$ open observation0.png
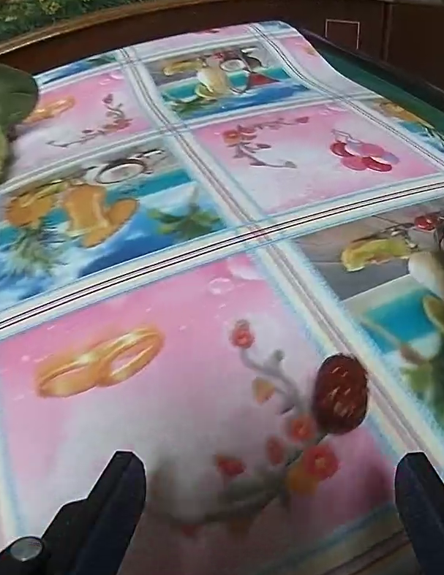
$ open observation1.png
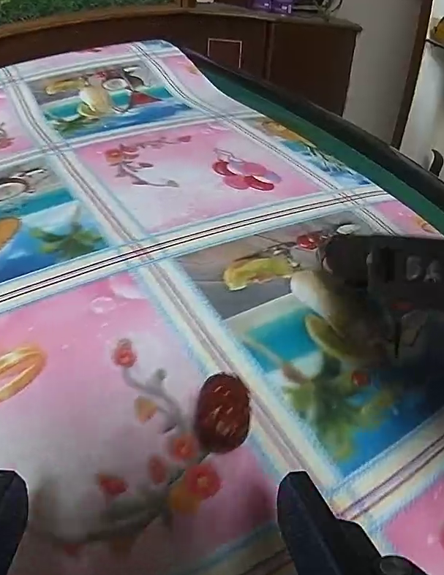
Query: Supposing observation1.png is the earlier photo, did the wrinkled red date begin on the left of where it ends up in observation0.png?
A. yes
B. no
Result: A
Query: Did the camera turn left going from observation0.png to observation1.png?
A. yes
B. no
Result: B
